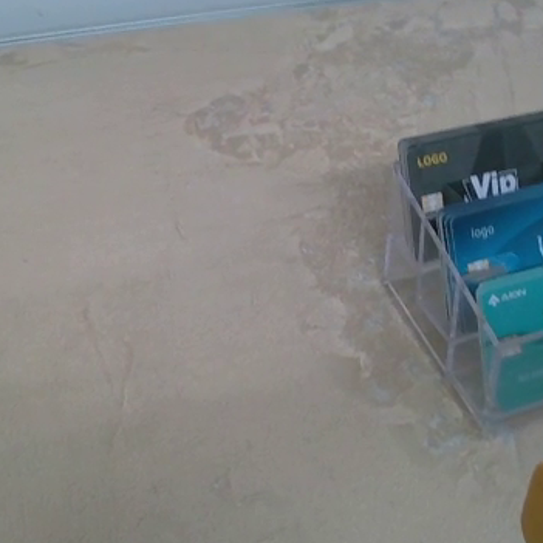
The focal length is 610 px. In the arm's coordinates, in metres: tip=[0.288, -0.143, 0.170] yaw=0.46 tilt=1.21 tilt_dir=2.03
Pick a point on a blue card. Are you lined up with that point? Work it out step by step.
Blue card: pixel (529, 235)
Where the gripper would land if it went straight down: below the picture
Error right in the picture ≈ 0.145 m
Error up in the picture ≈ 0.165 m
Picture right, in the arm's axes = (cos(yaw), sin(yaw)) = (cos(0.46), sin(0.46)) = (0.896, 0.444)
Picture up, in the arm's axes = (-sin(yaw), cos(yaw)) = (-0.444, 0.896)
Move = error right · picture right + error up · picture up = 0.145 · (0.896, 0.444) + 0.165 · (-0.444, 0.896) = (0.057, 0.212) m
Goal = tip + move = (0.288, -0.143) + (0.057, 0.212) = (0.345, 0.069) m
Length of the move = √(0.057² + 0.212²) = 0.220 m
Lined up (within 0.02 m)? 0.220 ≥ 0.02, so no
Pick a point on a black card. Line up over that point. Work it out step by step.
Black card: pixel (498, 167)
Where the gripper would land if it went straight down: below the picture
Error right in the picture ≈ 0.136 m
Error up in the picture ≈ 0.198 m
Picture right, in the arm's axes = (cos(yaw), sin(yaw)) = (cos(0.46), sin(0.46)) = (0.896, 0.444)
Picture up, in the arm's axes = (-sin(yaw), cos(yaw)) = (-0.444, 0.896)
Move = error right · picture right + error up · picture up = 0.136 · (0.896, 0.444) + 0.198 · (-0.444, 0.896) = (0.034, 0.238) m
Goal = tip + move = (0.288, -0.143) + (0.034, 0.238) = (0.322, 0.095) m
Length of the move = √(0.034² + 0.238²) = 0.240 m
Already lined up (within 0.02 m)? 0.240 ≥ 0.02, so no
